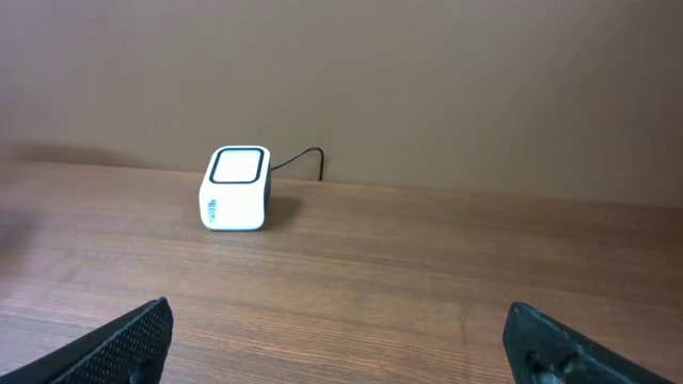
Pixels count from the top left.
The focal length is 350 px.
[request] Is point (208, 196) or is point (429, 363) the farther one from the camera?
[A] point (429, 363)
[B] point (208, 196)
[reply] B
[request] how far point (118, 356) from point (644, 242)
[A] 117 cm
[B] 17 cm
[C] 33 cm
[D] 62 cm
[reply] D
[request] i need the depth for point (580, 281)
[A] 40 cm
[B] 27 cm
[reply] A
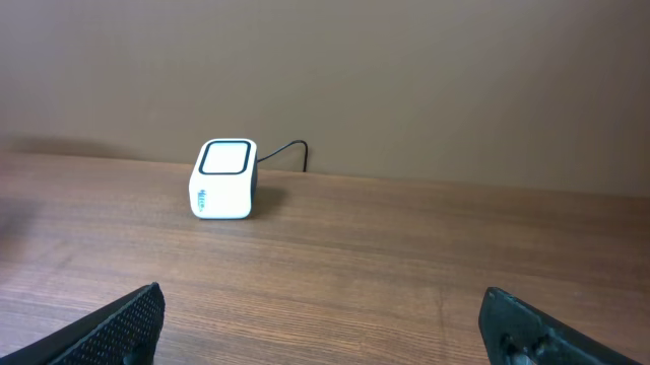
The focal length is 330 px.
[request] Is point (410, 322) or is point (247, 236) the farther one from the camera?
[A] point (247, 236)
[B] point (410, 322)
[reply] A
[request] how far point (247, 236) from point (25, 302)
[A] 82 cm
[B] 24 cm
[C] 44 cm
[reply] B
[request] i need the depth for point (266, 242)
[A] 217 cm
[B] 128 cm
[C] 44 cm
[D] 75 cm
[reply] C
